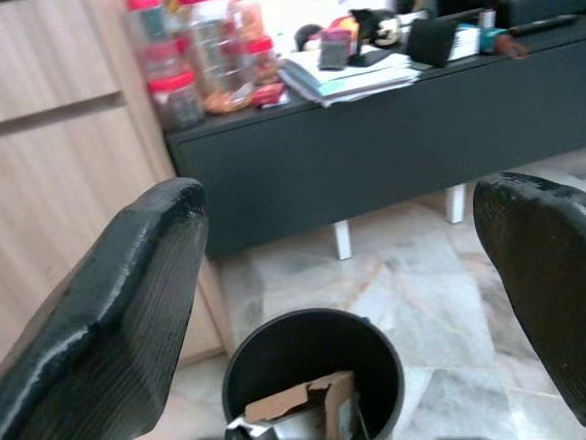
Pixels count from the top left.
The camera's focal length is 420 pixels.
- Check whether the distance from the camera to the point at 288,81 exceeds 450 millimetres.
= yes
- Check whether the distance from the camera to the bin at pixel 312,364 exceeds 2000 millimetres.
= no
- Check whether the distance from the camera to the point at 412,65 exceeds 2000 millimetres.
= no
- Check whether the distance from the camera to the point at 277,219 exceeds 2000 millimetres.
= no
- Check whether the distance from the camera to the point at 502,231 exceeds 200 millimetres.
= no
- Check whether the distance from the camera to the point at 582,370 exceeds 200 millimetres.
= no
